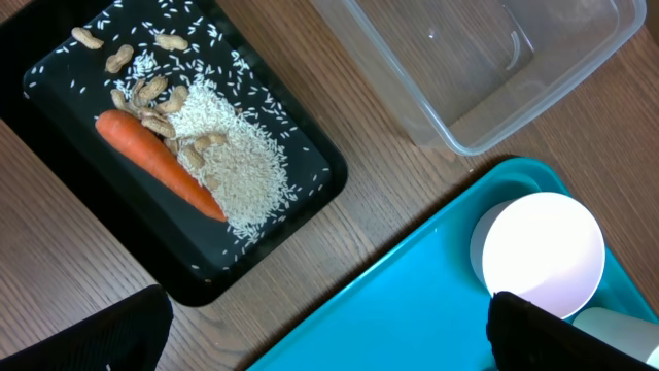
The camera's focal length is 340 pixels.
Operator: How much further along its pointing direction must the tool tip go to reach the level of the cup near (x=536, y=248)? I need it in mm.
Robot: That'd be 201 mm.
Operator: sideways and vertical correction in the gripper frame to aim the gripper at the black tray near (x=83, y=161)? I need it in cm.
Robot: Move 22 cm left and 4 cm down.
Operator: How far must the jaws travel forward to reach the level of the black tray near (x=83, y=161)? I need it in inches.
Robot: About 8 in along the axis.
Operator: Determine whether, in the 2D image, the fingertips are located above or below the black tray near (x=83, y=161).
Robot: The fingertips appear below the black tray near (x=83, y=161) in the 2D image.
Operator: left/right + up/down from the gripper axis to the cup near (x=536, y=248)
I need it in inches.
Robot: Shift 8 in right and 5 in down.
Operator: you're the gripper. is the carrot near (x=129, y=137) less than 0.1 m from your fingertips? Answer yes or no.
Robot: No
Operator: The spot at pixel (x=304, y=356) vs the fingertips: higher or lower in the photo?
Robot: In the photo, the spot at pixel (x=304, y=356) appears lower than the fingertips.
